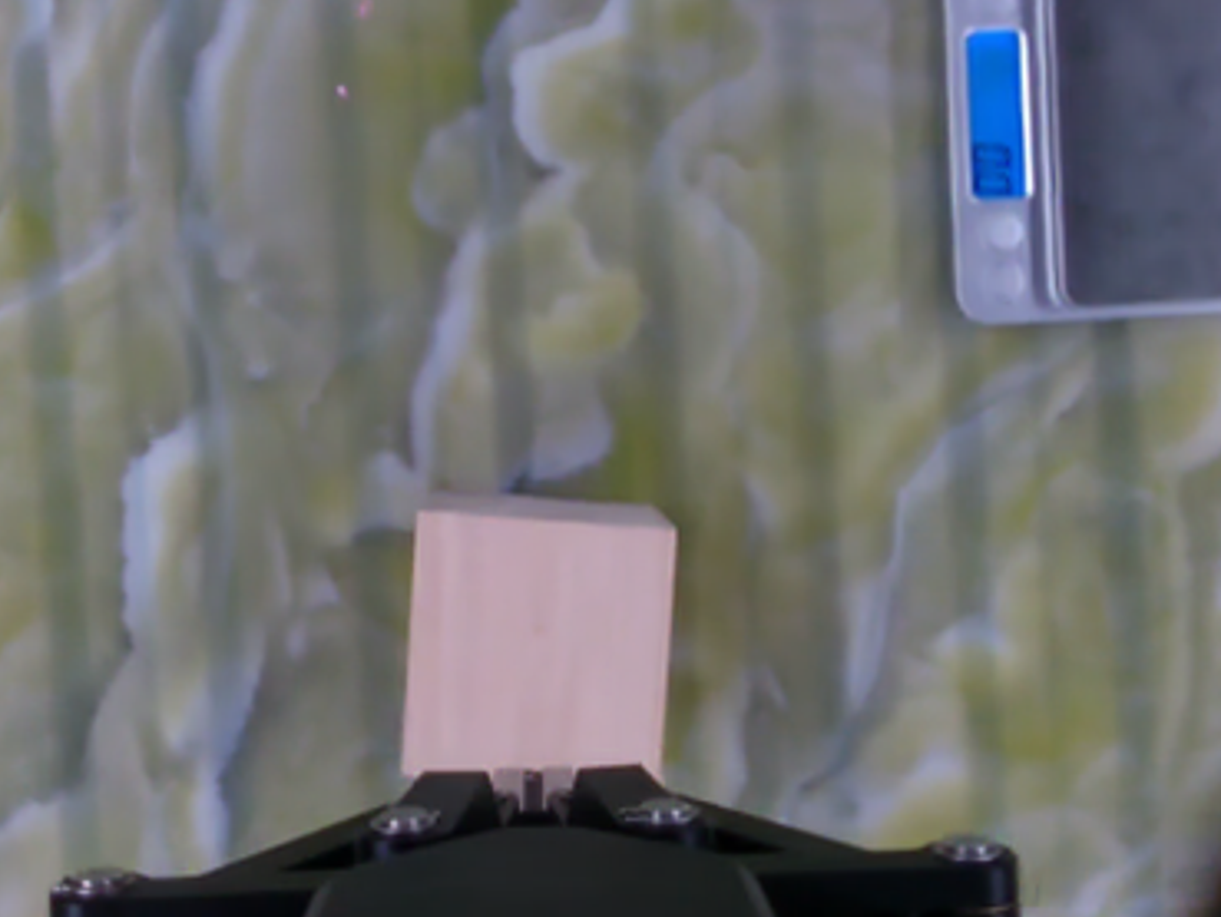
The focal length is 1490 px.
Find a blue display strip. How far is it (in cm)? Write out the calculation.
Position in the image: (994, 114)
Endpoints: (995, 31), (995, 196)
Apparent size = 196 - 31 = 165 px
Actual size ≈ 4.2 cm
Distance from the camera = focal length × actual size / apparent size = 1490 × 4.2 / 165 = 37.9 cm
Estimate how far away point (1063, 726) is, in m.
0.400
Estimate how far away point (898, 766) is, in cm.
40.0
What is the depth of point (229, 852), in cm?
39.7
